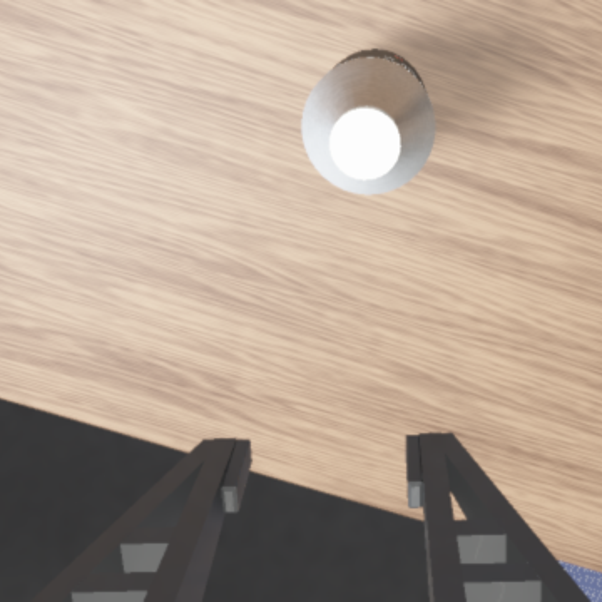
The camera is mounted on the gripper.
<question>The gripper must shift which way to line up with the point at (448,106), left or right?</question>
<answer>Hmm, right.</answer>
<question>Give me the depth of the bottle. Report lengths in cm.</question>
<answer>About 37.8 cm.</answer>
<question>the point at (418,127) relative to the jaws, all three axes please
Report lengths in cm.</question>
<answer>2.5 cm right, 0.3 cm up and 30.1 cm forward in the gripper frame.</answer>
<question>Where does the bottle sit laterally compared with the fingertips in cm?</question>
<answer>Close to 0.2 cm right.</answer>
<question>left/right + up/down from the gripper's centerline to the point at (432,84)
Report lengths in cm.</question>
<answer>Go 3.9 cm right and 0.9 cm up.</answer>
